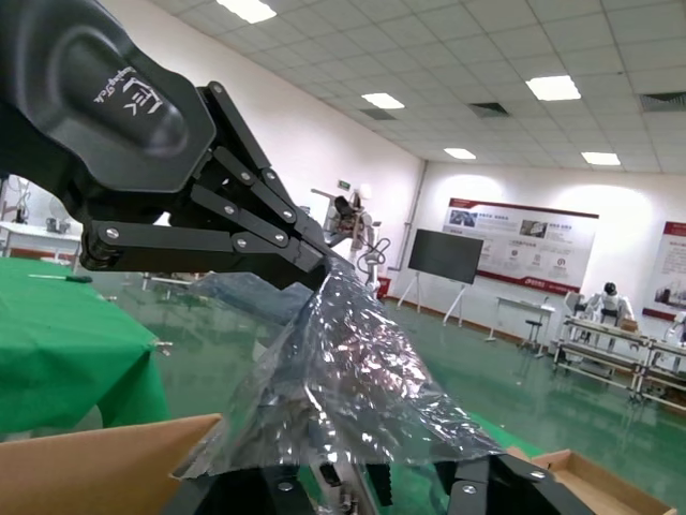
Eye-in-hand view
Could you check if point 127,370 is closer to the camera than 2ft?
Nope.
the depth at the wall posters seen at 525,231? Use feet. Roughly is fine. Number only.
29
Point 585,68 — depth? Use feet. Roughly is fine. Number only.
17
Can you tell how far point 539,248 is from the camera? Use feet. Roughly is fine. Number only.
28
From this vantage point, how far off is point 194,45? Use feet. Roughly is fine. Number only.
23
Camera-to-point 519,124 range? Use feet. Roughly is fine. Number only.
24
